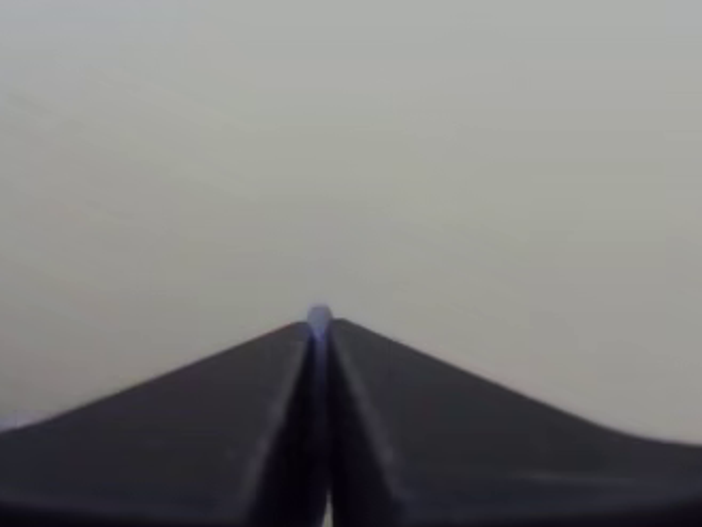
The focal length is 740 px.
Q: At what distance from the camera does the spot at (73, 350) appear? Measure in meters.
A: 0.68
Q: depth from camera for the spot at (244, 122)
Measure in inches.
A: 24
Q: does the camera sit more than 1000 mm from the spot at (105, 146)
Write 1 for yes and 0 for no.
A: 0
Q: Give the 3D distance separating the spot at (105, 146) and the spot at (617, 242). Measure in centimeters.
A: 47
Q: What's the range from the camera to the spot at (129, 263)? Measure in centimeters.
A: 66
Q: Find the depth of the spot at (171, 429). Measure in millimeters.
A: 59
